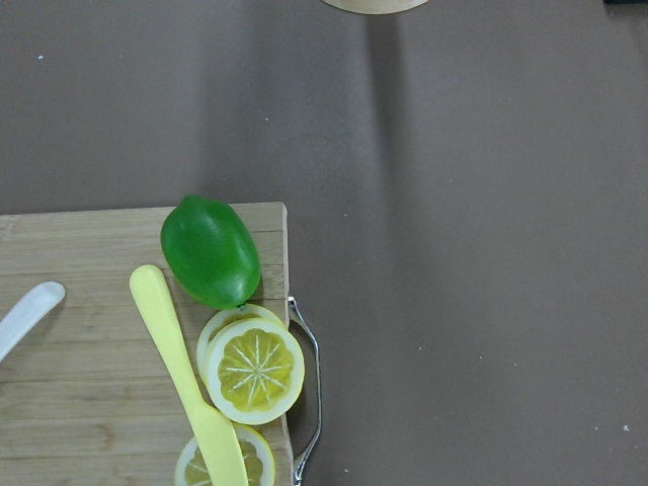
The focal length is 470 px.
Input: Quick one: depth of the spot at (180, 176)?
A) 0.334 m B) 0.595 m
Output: A
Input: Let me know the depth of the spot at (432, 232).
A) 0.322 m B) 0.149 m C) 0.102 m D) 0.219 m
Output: A
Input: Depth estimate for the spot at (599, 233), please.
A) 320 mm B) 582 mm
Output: A
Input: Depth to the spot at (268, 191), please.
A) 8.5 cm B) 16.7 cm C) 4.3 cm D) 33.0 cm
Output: D
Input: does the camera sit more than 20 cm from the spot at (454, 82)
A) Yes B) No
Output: A
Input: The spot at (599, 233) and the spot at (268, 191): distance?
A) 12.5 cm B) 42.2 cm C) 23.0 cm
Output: C
